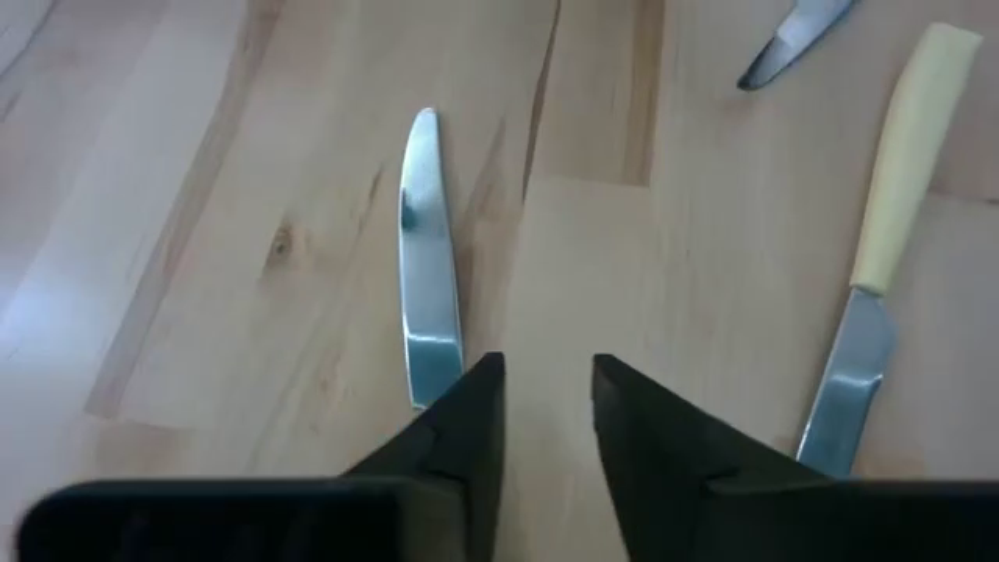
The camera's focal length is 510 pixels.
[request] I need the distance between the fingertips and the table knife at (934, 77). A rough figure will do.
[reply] 185 mm
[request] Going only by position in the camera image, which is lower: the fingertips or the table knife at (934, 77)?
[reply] the fingertips
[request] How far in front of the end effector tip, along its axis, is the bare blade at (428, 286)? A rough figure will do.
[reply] 66 mm
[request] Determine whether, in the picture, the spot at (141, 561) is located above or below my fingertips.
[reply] below
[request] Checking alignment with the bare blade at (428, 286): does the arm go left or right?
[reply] left
